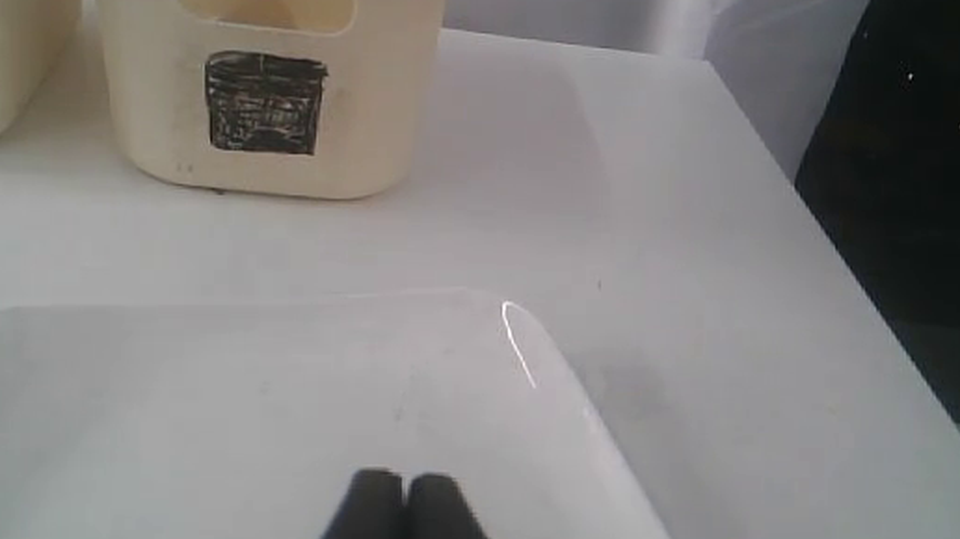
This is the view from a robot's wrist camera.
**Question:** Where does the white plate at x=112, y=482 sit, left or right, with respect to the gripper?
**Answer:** Hmm, left.

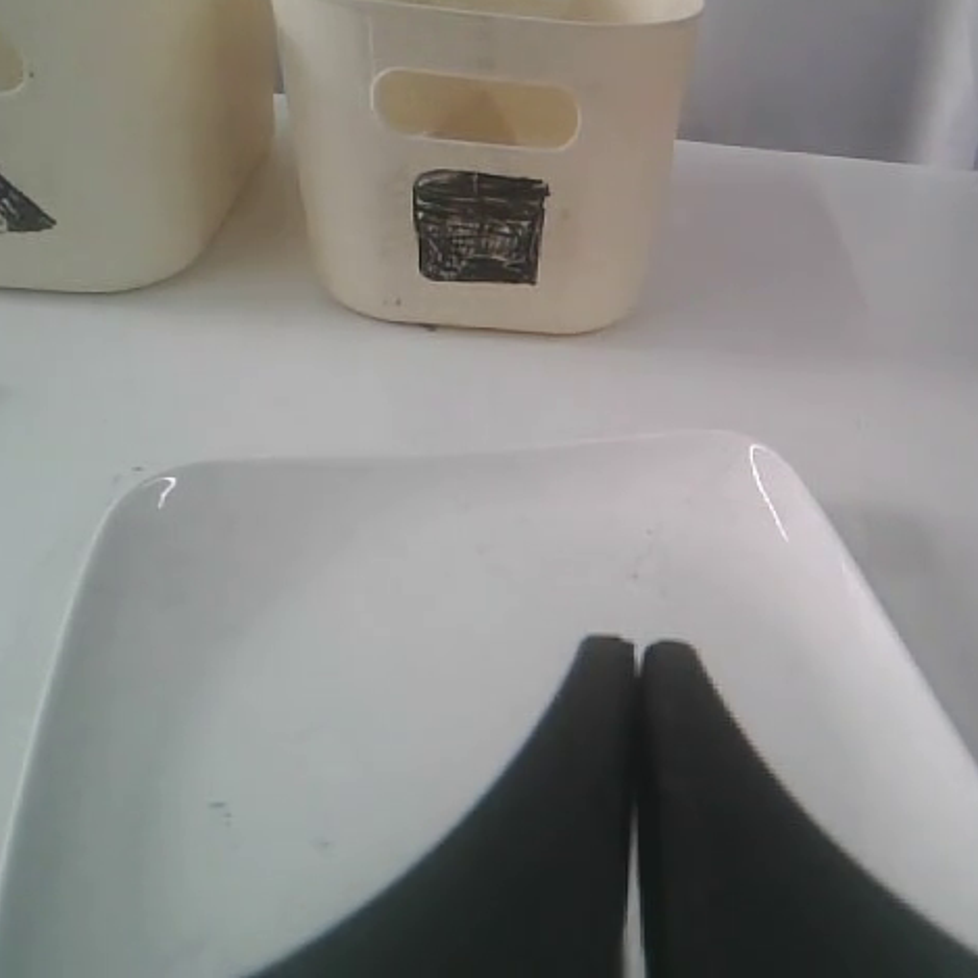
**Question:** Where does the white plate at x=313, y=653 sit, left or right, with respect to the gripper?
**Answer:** Hmm, left.

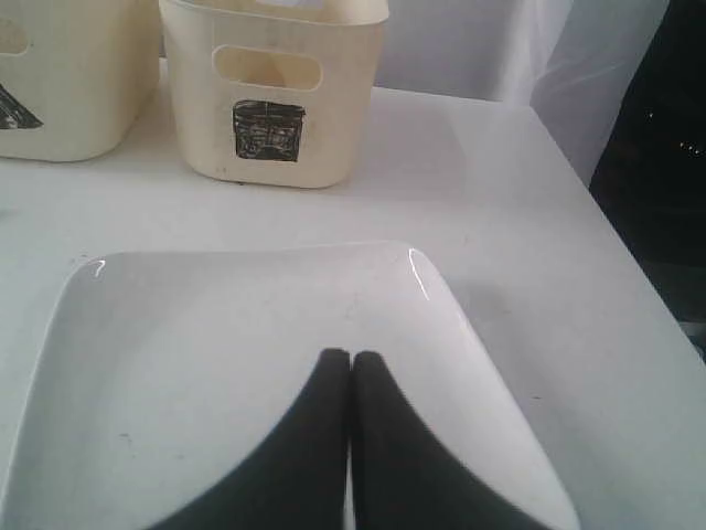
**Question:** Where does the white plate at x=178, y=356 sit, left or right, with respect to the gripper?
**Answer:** Hmm, left.

